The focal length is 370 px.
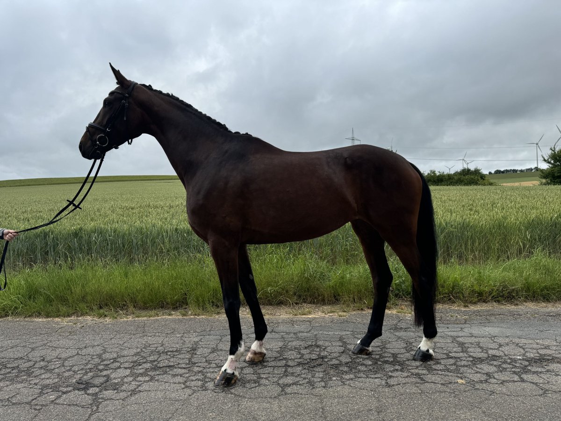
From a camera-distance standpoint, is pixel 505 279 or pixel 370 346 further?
pixel 505 279

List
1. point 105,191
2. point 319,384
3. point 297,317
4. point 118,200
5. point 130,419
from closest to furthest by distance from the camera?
point 130,419 → point 319,384 → point 297,317 → point 118,200 → point 105,191

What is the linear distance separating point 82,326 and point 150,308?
2.80 ft

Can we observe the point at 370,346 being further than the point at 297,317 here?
No

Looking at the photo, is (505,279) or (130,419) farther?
(505,279)

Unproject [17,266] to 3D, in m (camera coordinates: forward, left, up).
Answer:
(7.25, 5.20, -1.11)

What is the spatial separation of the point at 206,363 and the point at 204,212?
1.38 m

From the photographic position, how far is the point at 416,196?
11.5 ft

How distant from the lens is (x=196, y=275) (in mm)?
5492

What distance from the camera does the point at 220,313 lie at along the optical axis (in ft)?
15.7

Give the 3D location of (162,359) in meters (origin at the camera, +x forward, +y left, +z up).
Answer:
(3.41, 1.09, -1.38)

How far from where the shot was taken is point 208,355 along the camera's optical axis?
3.50 m

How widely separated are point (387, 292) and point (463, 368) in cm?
98

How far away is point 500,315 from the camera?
448 cm

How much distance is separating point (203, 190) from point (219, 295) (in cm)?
226

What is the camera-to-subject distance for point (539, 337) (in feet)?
12.2

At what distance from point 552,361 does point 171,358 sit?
11.1 ft

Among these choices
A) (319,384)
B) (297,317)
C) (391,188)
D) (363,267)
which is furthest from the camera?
(363,267)

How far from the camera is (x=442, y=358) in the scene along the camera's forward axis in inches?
132

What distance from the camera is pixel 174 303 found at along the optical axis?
5078 millimetres

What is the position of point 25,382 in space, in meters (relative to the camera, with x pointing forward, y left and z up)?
(3.03, 2.10, -1.42)

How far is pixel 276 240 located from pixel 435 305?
1.69m

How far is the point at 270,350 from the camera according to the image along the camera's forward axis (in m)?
3.65
